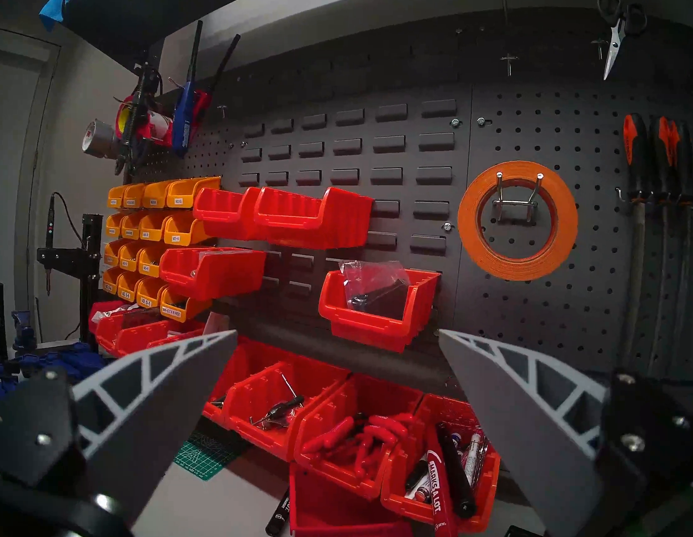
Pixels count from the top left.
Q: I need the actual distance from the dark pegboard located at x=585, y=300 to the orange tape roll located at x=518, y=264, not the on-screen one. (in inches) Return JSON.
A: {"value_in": 6.0}
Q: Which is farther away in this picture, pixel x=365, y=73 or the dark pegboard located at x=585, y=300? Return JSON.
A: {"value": "pixel x=365, y=73"}
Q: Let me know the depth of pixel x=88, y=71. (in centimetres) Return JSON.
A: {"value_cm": 128.1}
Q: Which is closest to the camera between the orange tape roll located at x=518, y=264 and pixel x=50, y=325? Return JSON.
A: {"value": "orange tape roll located at x=518, y=264"}
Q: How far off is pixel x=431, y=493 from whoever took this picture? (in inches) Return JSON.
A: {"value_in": 10.7}
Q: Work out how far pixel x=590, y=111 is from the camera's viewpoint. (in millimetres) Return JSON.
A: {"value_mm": 335}
